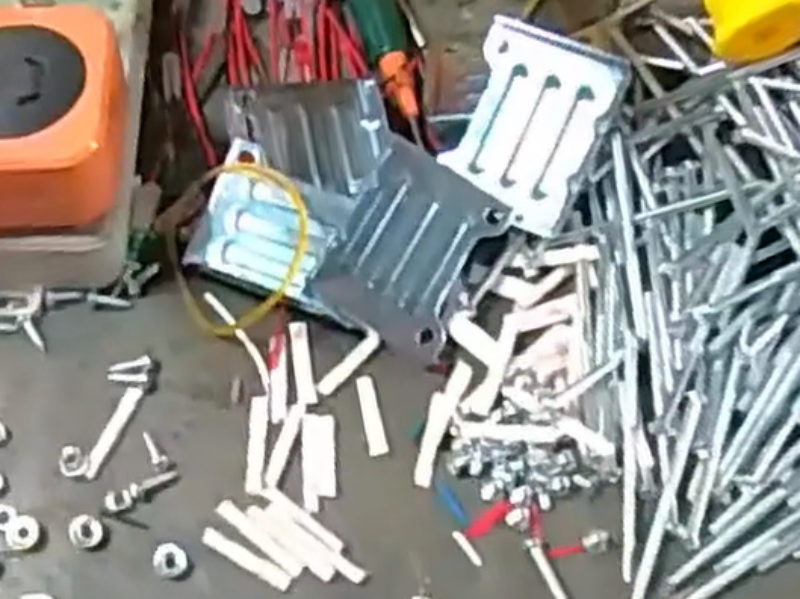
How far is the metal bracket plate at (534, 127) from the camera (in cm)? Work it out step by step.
Edges: (582, 42), (509, 224)
Actual span: about 6.3 cm
Span in the image = sqrt((582 - 509)^2 + (224 - 42)^2) = 196 px
Focal length: about 1100 px
Distance from the camera = focal length * actual span / span in the image = 1100 * 6.3 / 196 = 35.4 cm
